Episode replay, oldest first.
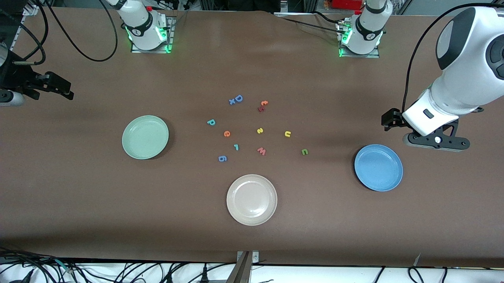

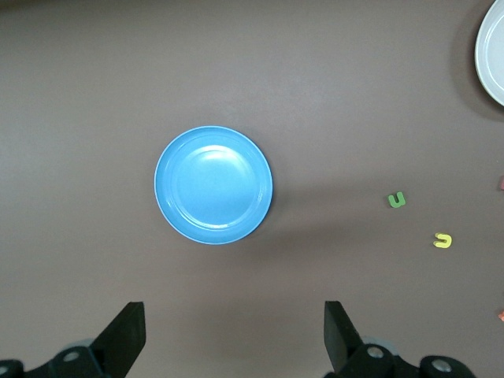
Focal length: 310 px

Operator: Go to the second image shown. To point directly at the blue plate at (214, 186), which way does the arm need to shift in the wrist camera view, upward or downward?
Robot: up
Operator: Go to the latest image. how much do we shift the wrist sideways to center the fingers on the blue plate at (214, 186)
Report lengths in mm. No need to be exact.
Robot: left 59 mm
